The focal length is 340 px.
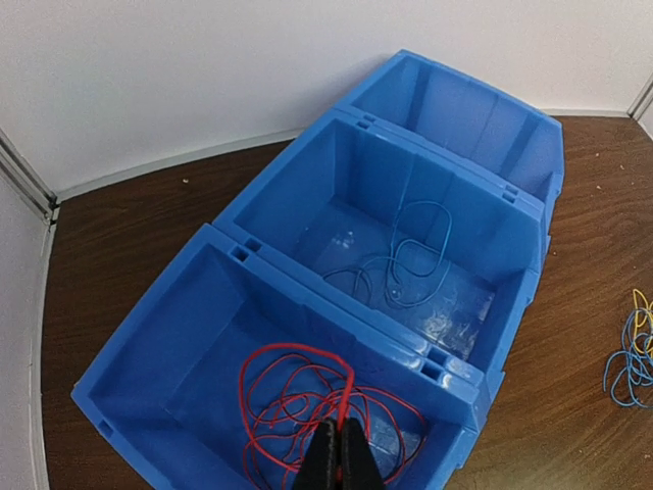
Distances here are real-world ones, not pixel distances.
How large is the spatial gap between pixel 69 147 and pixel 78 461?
1.254 ft

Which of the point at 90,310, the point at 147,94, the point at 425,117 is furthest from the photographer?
the point at 425,117

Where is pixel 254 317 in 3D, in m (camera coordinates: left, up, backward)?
(0.074, -0.057, -0.305)

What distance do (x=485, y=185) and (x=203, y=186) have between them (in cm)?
31.0

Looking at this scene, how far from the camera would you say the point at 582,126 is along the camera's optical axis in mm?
485

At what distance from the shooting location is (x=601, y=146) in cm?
46.2

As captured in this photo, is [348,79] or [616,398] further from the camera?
[348,79]

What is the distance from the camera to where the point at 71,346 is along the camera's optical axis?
0.287 metres

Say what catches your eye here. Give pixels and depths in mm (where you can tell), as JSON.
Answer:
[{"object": "red cable", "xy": [297, 394]}, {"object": "blue bin", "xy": [480, 102], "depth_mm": 340}, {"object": "blue cable", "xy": [414, 251]}]

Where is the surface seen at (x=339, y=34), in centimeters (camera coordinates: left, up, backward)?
(-0.5, 25.7, -34.3)

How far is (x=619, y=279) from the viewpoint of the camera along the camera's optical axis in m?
0.338

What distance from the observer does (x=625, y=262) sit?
0.351 meters

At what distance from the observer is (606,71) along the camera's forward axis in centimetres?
44.8

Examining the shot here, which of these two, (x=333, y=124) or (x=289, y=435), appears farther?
(x=333, y=124)

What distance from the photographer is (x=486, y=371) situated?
0.790 feet

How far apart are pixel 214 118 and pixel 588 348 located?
525mm

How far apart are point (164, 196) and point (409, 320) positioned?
0.315 m

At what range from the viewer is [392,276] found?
0.333m
